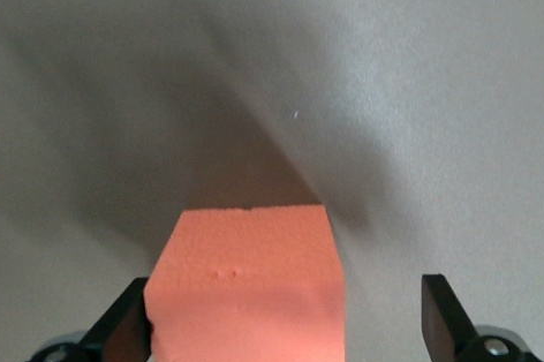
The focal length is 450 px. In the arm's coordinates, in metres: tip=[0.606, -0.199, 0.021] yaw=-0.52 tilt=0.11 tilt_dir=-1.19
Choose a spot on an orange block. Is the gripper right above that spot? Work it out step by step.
Orange block: pixel (249, 298)
Spot straight below the gripper: (291, 282)
Error right in the image ≈ -0.012 m
Error up in the image ≈ 0.017 m (measured in the arm's xy plane; from this camera angle, the point appears below the landing spot)
Image right, in the arm's axes = (cos(yaw), sin(yaw)) = (cos(-0.52), sin(-0.52)) = (0.868, -0.497)
Image up, in the arm's axes = (-sin(yaw), cos(yaw)) = (0.497, 0.868)
Move = error right * image right + error up * image up = -0.012 * (0.868, -0.497) + 0.017 * (0.497, 0.868) = (-0.002, 0.021) m
Goal = tip + move = (0.606, -0.199) + (-0.002, 0.021) = (0.604, -0.178) m
Distance to move = sqrt((-0.002)^2 + 0.021^2) = 0.021 m
Lined up (within 0.02 m)? 0.021 >= 0.02, so no
